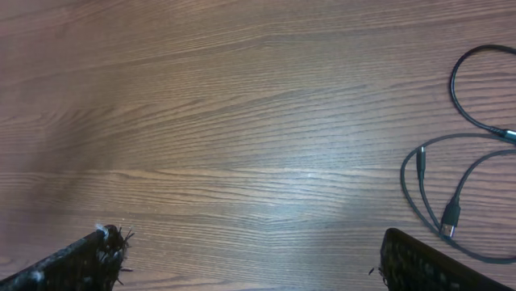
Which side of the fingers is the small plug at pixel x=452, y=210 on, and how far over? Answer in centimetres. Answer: Right: 24.2cm
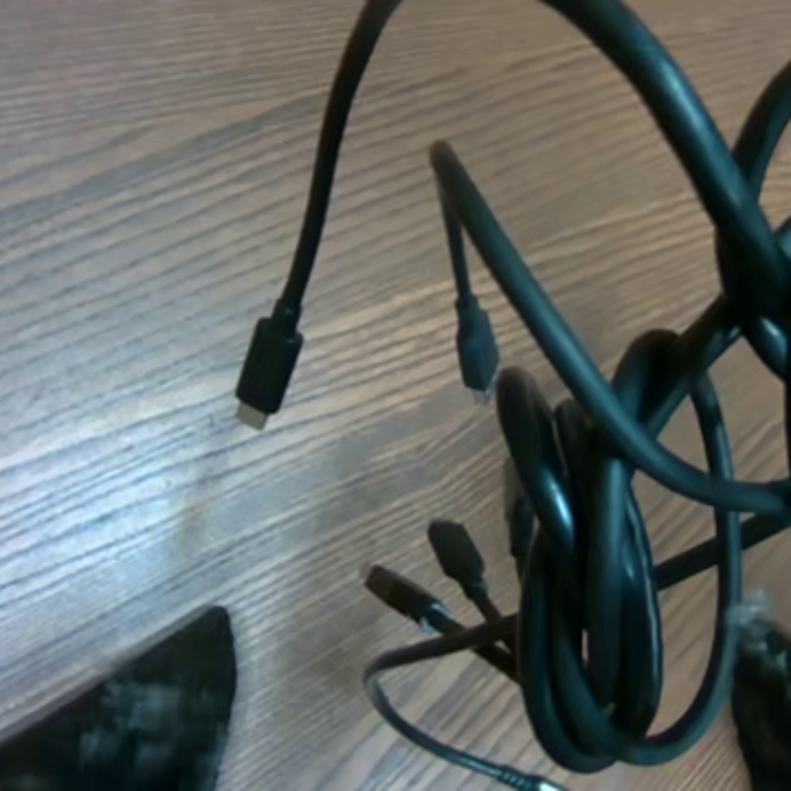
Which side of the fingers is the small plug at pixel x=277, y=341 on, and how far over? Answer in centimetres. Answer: Left: 5.0cm
